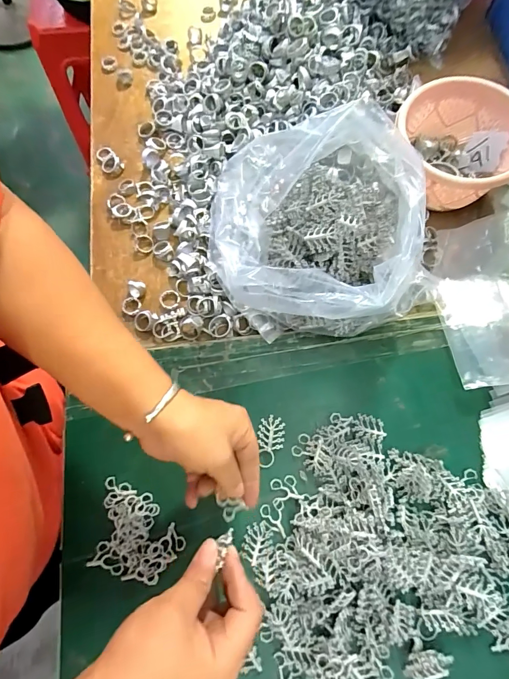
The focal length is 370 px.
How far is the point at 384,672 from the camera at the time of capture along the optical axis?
12.98 inches

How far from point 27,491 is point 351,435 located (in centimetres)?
28.8

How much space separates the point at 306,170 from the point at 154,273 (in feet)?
0.754

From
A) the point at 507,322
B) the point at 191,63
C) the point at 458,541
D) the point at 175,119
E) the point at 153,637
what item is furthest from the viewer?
the point at 191,63

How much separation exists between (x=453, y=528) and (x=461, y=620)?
0.256 ft

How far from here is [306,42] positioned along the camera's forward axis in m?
0.494

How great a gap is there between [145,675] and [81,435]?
245 mm

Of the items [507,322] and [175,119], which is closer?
[507,322]

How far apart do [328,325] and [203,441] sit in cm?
19.3

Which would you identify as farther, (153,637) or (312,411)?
(312,411)

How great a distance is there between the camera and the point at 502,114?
44.8cm

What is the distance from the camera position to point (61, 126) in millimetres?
1504

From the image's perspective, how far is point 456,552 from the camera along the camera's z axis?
0.344 meters

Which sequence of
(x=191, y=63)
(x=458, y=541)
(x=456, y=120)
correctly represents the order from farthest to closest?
(x=191, y=63)
(x=456, y=120)
(x=458, y=541)

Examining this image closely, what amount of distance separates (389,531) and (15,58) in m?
2.242

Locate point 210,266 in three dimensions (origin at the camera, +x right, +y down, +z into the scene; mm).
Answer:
(-53, -88, 452)

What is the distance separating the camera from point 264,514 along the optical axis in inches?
14.82

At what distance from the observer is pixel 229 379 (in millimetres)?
417

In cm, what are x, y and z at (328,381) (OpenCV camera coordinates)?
(8.1, 4.6, 41.0)

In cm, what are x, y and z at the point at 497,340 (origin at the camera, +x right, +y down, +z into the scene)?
(26.2, 0.1, 40.4)

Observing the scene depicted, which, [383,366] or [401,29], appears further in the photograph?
[401,29]

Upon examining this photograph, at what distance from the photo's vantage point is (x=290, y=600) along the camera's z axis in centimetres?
34.7

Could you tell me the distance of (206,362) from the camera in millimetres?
424
